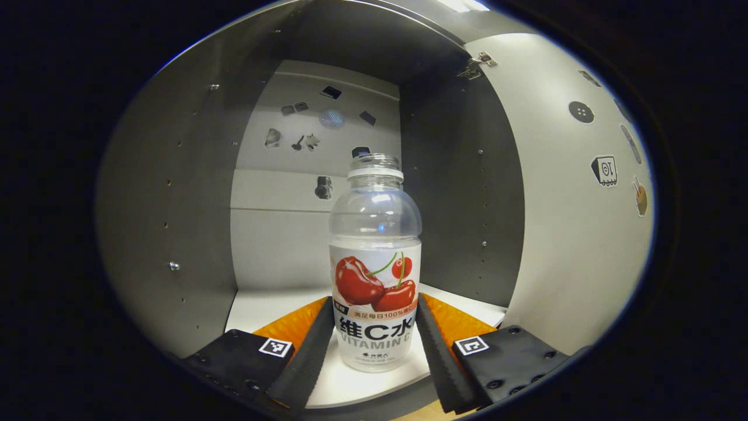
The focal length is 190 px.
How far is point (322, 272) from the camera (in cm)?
33.6
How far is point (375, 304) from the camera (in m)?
0.100
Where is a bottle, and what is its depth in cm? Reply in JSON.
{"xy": [375, 263], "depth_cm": 10.0}
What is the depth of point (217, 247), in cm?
18.8
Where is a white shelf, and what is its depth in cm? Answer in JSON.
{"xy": [263, 304], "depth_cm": 22.6}
